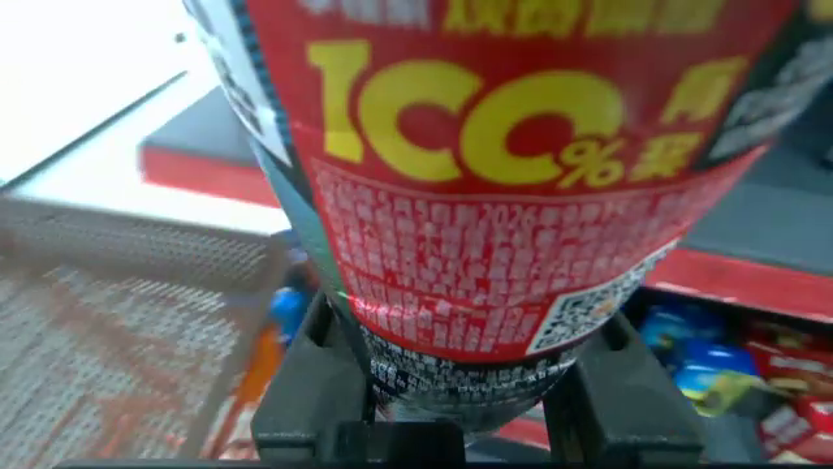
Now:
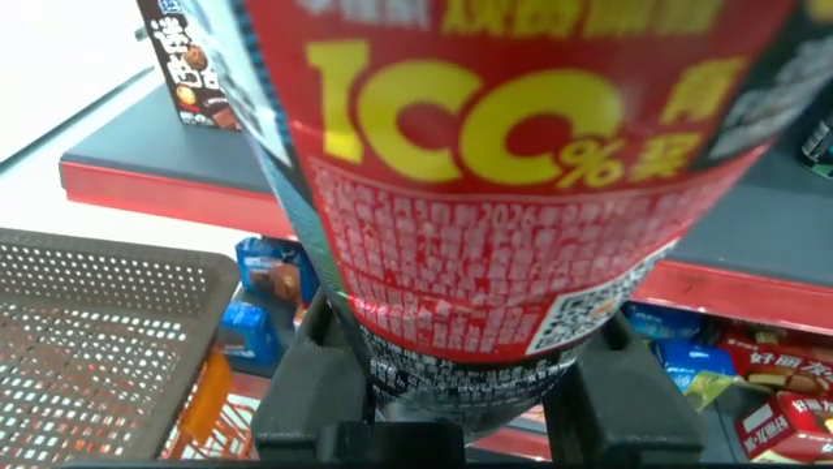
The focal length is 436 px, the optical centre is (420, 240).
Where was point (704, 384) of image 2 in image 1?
[725, 384]
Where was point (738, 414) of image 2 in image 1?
[758, 416]
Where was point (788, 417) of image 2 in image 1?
[809, 419]
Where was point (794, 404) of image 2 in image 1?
[816, 407]
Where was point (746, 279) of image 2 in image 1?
[770, 270]
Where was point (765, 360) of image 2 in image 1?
[787, 363]
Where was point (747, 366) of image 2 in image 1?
[769, 368]
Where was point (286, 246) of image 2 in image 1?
hidden
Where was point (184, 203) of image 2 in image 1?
[244, 188]
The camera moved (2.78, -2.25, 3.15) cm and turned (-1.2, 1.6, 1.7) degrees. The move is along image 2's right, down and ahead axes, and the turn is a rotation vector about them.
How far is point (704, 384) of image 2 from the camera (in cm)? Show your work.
Same point in image 1: (725, 384)
Lens distortion: small
Corrected for the turn = (725, 384) rotated by (1.2, -1.6, -1.7) degrees = (709, 363)
Shift in y = 363 − 384 = -21 px
Pixels from centre = 363 − 240 = 123 px
Depth = (focal length × move down − pixels from centre × move ahead) ÷ shift = (436 × (-2.25) − 123 × 3.15) ÷ (-21) = (-981 − 387.45) ÷ (-21) = -1368.45 ÷ (-21) = 65.2 cm
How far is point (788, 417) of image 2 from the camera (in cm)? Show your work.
Same point in image 1: (809, 419)
Lens distortion: small
Corrected for the turn = (809, 419) rotated by (1.2, -1.6, -1.7) degrees = (790, 393)
Shift in y = 393 − 417 = -24 px
Pixels from centre = 393 − 240 = 153 px
Depth = (focal length × move down − pixels from centre × move ahead) ÷ shift = (436 × (-2.25) − 153 × 3.15) ÷ (-24) = (-981 − 481.95) ÷ (-24) = -1462.95 ÷ (-24) = 61.0 cm
